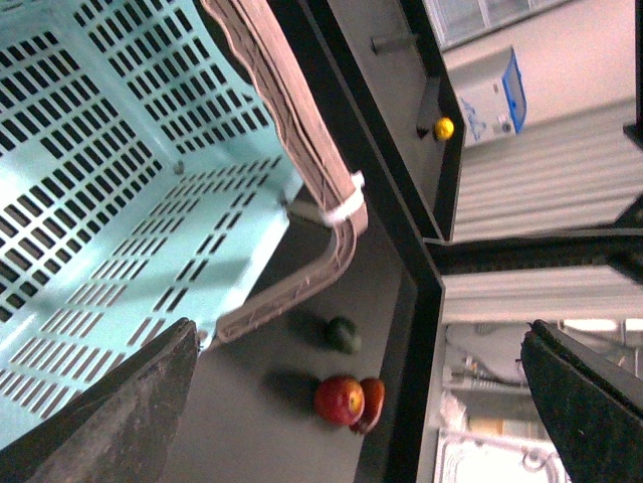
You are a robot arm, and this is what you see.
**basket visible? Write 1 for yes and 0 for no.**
1

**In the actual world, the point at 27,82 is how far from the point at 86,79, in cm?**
5.9 cm.

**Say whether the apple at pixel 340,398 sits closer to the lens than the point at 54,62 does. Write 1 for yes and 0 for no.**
0

